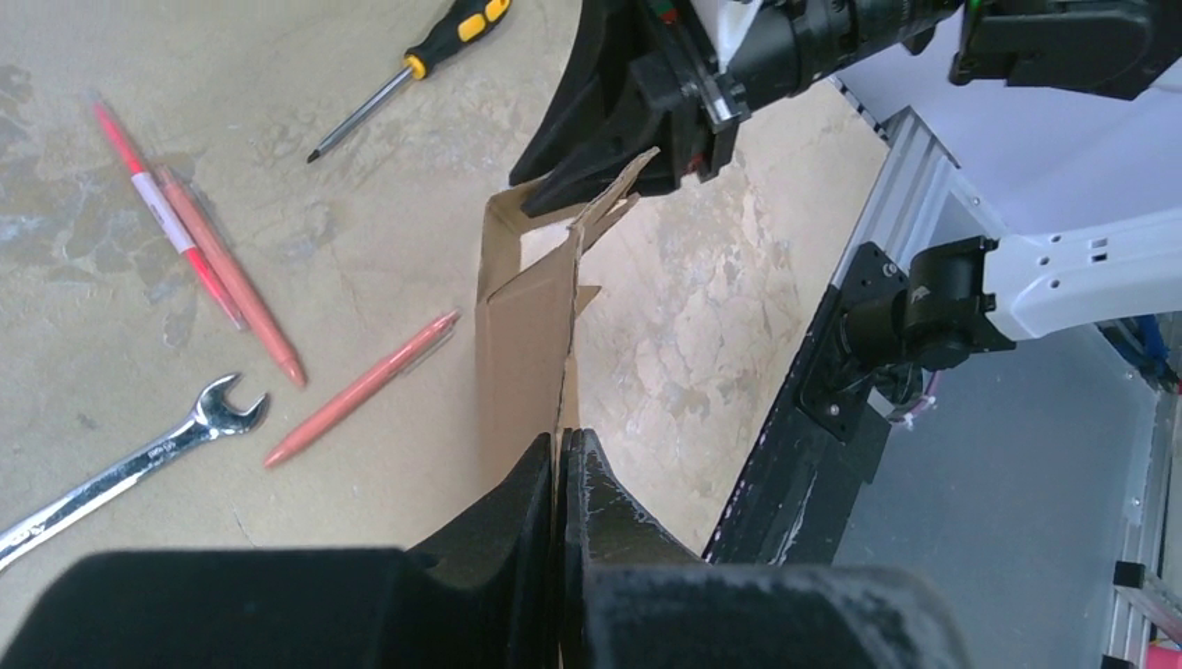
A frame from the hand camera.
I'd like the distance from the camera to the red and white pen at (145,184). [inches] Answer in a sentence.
The photo places the red and white pen at (145,184) at a depth of 12.9 inches.
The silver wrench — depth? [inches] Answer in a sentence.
The silver wrench lies at roughly 12.9 inches from the camera.
